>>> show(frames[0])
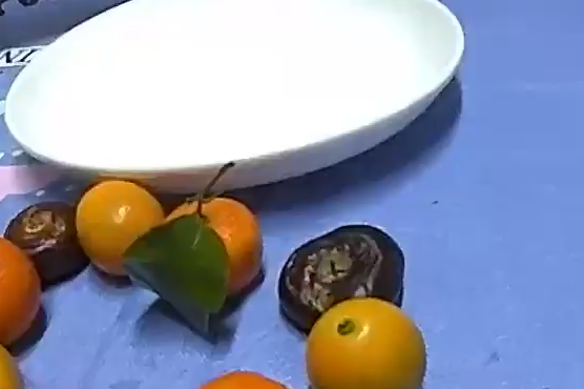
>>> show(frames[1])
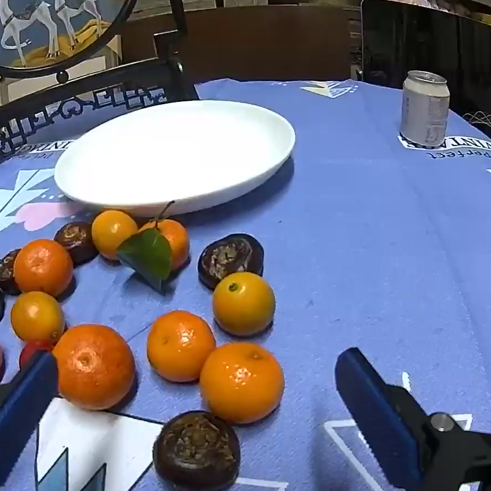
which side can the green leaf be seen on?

left

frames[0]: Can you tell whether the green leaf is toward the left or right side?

left

